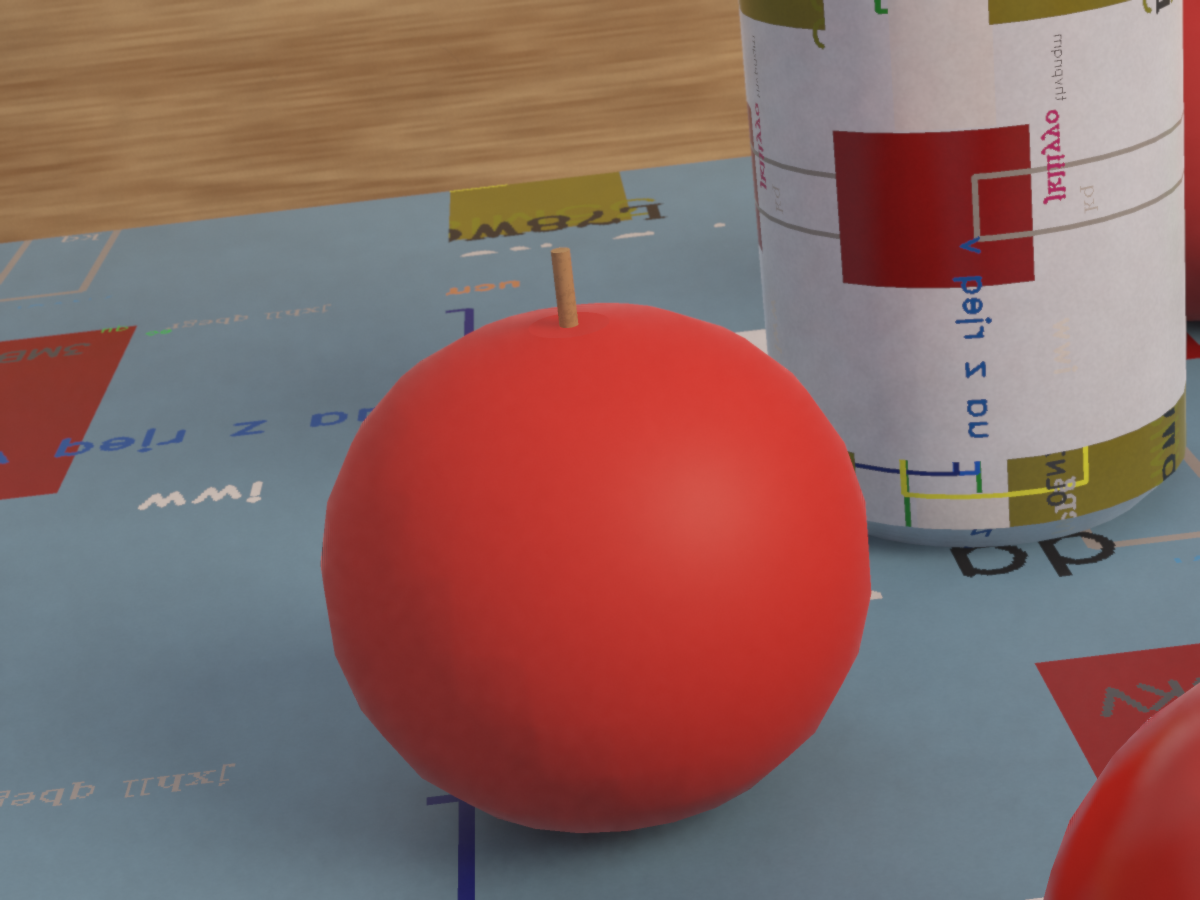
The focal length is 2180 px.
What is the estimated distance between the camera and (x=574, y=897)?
28.4 cm

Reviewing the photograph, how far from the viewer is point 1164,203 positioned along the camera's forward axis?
0.36 meters

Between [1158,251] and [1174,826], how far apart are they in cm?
19.7

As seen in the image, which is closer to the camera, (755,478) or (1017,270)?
(755,478)

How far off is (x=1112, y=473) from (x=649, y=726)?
0.428ft

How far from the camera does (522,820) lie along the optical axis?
11.19 inches

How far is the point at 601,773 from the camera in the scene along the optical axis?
270mm

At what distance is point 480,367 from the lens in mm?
279

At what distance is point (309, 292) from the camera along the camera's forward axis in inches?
22.12

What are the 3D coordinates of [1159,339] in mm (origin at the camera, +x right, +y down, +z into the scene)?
(94, -19, 365)

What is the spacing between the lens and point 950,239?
347 millimetres

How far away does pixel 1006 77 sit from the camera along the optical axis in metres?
0.34

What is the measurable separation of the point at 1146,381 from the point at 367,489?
0.493ft

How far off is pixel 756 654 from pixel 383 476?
5.2 centimetres

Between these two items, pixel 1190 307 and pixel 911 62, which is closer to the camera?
pixel 911 62

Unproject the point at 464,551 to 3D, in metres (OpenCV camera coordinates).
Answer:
(-0.016, 0.012, 0.264)

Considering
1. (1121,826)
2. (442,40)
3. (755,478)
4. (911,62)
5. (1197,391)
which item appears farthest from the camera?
(442,40)

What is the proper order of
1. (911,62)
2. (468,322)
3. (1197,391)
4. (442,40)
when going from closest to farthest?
(911,62) < (1197,391) < (468,322) < (442,40)

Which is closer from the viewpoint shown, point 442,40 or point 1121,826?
point 1121,826

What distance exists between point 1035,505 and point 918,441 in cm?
2.2

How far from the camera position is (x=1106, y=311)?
354 millimetres

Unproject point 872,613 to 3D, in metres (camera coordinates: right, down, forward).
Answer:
(0.044, 0.026, 0.352)

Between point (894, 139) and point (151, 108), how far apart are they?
0.45m
